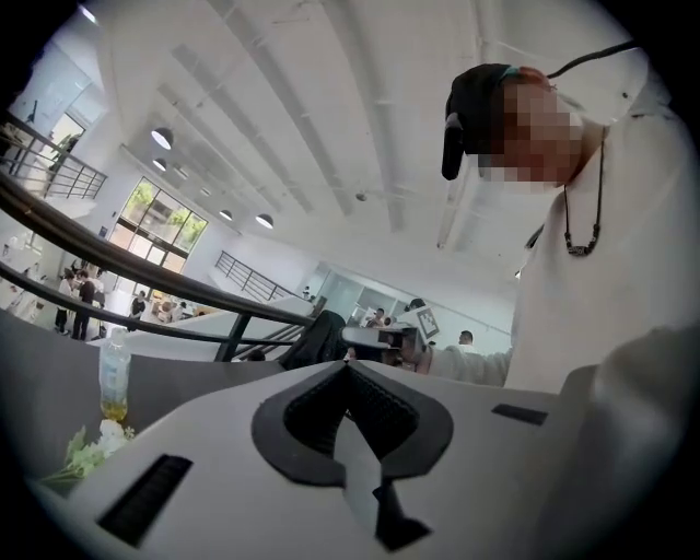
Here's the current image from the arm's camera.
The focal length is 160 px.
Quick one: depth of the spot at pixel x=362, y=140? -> 220.9 cm
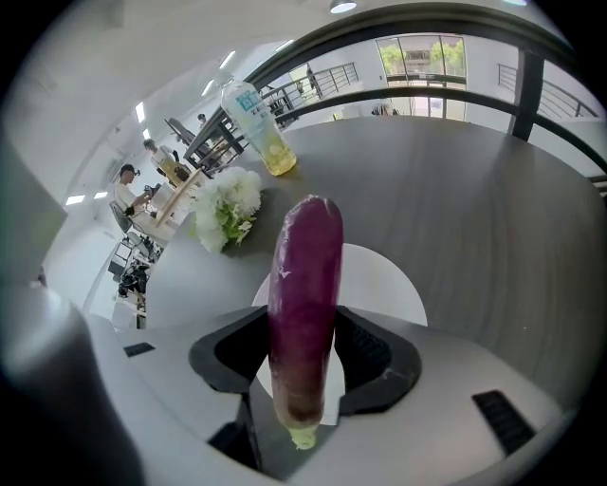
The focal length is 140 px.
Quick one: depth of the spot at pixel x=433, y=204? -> 11.6 cm
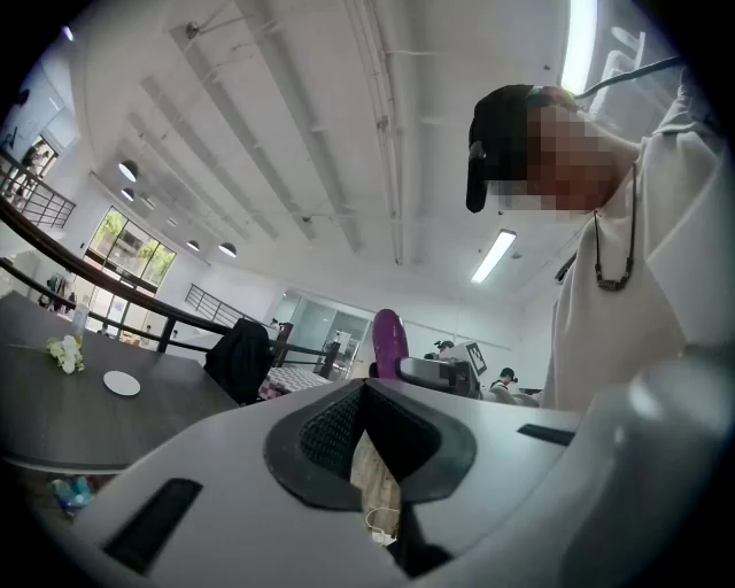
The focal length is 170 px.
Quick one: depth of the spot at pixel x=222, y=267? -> 523.3 cm
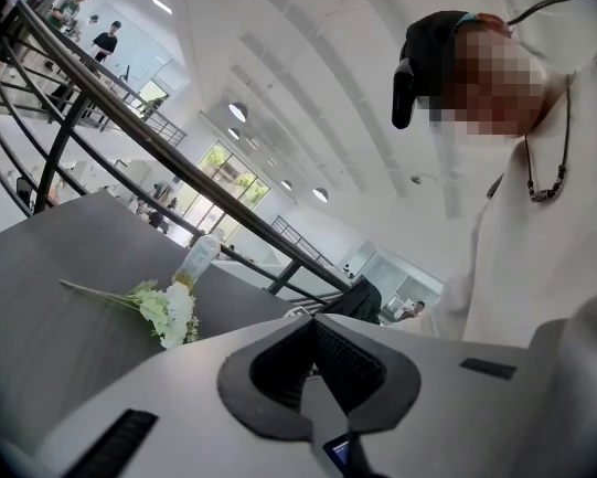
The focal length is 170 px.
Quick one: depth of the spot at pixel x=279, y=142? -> 555.8 cm
